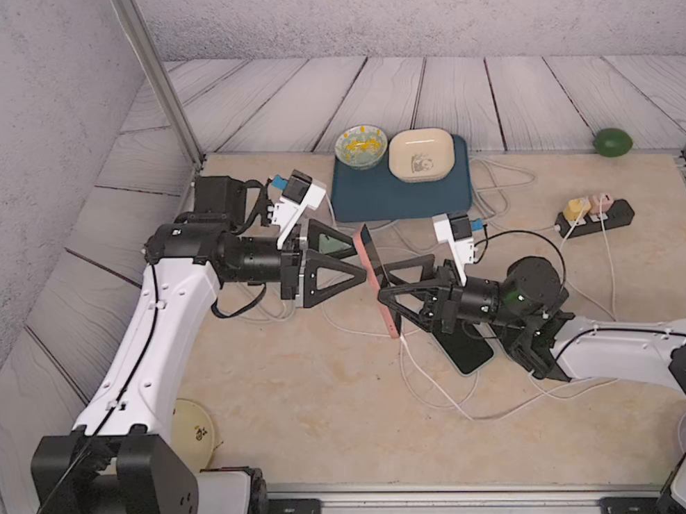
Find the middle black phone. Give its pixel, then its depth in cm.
(461, 343), 90.6 cm
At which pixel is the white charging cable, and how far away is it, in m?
(464, 390), 0.879 m
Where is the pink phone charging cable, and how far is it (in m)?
(551, 398), 0.865 m
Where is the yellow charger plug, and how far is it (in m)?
(575, 210), 1.052 m
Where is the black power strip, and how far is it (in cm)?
(620, 212), 109.0 cm
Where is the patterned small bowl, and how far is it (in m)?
(358, 147), 1.210 m
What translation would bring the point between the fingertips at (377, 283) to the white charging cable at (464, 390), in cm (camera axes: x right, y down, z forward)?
13.3, 21.1, 19.1
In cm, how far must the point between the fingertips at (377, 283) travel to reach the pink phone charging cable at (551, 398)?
39.4
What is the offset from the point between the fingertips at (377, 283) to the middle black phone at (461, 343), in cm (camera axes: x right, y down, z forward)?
13.0, 14.1, 21.8
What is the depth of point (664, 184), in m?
1.192
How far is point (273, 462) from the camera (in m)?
0.823
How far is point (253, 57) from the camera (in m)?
1.079
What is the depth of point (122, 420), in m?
0.417
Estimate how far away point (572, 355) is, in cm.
61.8
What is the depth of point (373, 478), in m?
0.793
